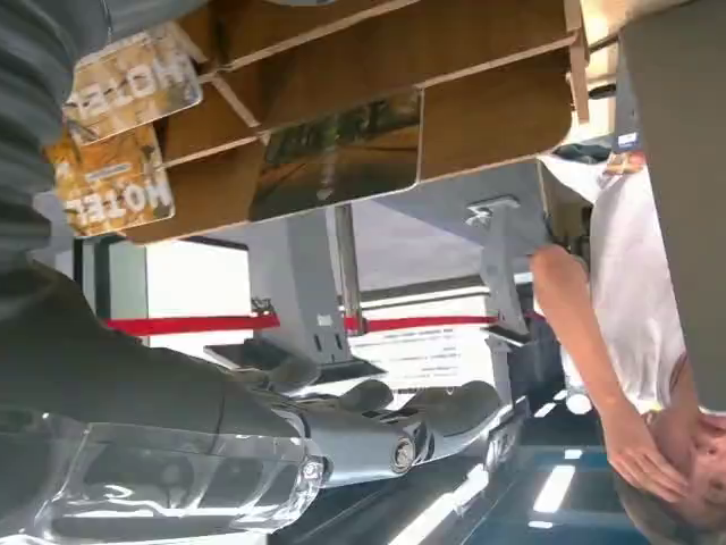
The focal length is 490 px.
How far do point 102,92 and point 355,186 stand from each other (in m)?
0.088

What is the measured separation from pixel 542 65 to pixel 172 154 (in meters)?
0.138

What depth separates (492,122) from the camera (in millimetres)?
170

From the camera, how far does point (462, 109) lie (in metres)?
0.176

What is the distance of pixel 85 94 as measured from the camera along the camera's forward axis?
0.160m

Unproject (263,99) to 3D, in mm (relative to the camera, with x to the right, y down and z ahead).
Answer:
(-34, -60, 170)

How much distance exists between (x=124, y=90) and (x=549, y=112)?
0.450ft

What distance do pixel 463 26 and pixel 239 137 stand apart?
83 mm

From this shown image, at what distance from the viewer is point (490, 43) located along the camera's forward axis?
139 mm

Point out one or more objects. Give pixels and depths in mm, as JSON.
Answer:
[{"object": "cards", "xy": [119, 130], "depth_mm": 163}]

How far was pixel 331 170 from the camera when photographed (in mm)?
152

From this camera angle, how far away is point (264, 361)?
1362 millimetres

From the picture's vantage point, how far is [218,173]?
20.9 cm

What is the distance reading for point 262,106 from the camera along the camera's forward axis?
17.0cm

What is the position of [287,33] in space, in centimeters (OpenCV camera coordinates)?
(-2.1, -6.8, 14.1)
